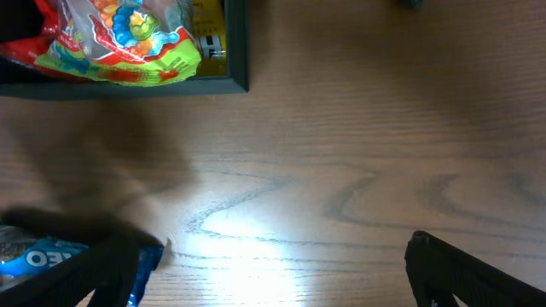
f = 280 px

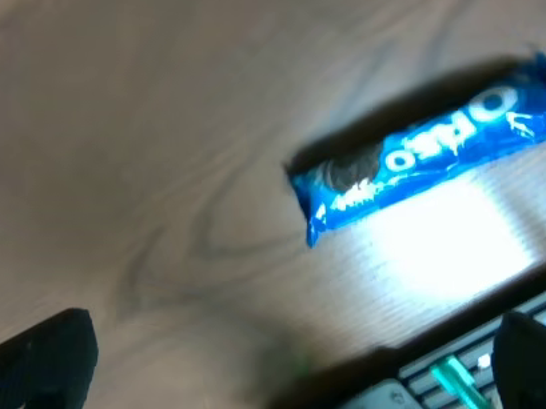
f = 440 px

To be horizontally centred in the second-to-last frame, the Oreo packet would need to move right.
